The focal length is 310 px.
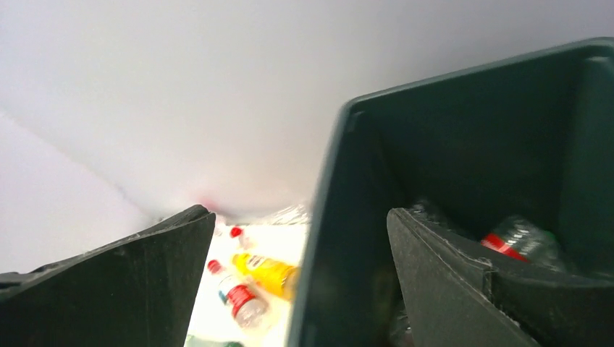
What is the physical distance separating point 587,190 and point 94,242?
1103mm

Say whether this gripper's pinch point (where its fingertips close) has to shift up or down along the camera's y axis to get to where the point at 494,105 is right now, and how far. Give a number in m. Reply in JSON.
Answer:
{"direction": "up", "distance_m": 0.093}

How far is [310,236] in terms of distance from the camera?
281mm

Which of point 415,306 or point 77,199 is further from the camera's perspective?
point 77,199

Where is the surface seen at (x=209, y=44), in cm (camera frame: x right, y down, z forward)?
(-14.3, -19.2, 46.8)

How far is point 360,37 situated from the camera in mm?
403

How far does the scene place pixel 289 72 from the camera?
47.3 cm

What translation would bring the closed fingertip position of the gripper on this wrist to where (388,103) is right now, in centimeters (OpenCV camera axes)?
(10.3, -10.1, 22.5)

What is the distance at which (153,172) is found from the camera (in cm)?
82.0

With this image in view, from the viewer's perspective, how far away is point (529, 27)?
1.136 ft

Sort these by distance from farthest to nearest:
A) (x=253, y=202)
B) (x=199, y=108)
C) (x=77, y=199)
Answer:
1. (x=77, y=199)
2. (x=253, y=202)
3. (x=199, y=108)

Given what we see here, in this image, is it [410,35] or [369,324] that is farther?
[410,35]

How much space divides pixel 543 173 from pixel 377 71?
0.251 m

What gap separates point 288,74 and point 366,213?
0.799 feet

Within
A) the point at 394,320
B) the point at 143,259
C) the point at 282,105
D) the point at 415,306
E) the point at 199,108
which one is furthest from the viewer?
the point at 199,108

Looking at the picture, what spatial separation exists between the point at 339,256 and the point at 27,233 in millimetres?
872

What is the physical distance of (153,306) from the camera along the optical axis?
0.092 m

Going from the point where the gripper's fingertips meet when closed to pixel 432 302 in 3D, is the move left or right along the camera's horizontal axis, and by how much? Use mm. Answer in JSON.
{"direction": "right", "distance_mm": 43}

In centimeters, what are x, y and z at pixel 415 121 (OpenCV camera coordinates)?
(13.7, -6.2, 38.4)

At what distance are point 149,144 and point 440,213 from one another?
0.634 meters

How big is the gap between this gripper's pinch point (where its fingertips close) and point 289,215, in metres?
0.610

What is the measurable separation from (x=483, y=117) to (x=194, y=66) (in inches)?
16.91

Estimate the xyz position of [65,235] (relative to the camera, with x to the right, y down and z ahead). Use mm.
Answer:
(-655, 174, 846)

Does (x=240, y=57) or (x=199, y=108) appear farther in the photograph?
(x=199, y=108)

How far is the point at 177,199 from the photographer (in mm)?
911

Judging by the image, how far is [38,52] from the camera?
0.579 m

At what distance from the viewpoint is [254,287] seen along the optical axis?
2.183 ft
